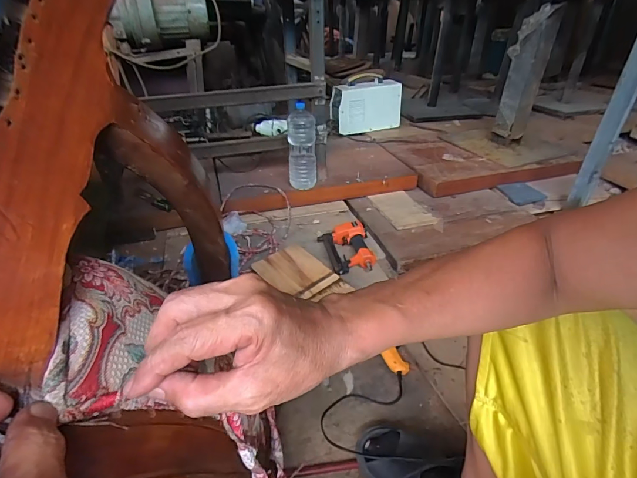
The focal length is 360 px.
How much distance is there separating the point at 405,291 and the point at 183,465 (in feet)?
0.652

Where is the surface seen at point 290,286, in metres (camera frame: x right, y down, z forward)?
(-0.076, 0.132, 1.002)

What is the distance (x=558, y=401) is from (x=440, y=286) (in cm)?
16.6

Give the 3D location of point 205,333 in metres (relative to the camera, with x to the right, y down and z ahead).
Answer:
(-0.064, 0.053, 0.204)

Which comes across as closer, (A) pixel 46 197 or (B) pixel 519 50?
(A) pixel 46 197

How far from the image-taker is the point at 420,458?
0.606m

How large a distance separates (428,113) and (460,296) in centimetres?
222.1

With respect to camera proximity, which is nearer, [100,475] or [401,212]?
[100,475]

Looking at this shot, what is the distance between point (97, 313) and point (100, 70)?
8.73 inches

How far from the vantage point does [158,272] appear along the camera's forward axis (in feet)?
3.602

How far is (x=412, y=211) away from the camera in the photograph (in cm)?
136.5

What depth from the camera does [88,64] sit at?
0.320 metres

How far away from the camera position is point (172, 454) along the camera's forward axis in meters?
0.239

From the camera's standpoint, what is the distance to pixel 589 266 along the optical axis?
26.7cm

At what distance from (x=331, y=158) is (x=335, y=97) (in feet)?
1.932

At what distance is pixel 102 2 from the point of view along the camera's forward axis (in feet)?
1.183

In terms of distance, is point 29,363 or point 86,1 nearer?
point 29,363

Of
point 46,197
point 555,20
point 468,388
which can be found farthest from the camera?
point 555,20

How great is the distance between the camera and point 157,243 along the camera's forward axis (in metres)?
1.244

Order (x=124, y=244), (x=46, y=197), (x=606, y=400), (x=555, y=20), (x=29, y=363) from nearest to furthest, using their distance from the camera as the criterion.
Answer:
(x=29, y=363) < (x=46, y=197) < (x=606, y=400) < (x=124, y=244) < (x=555, y=20)

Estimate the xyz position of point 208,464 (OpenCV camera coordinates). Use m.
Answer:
(-0.079, 0.163, 0.263)

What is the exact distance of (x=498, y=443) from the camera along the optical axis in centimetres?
40.5

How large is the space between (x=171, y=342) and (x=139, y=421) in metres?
0.070
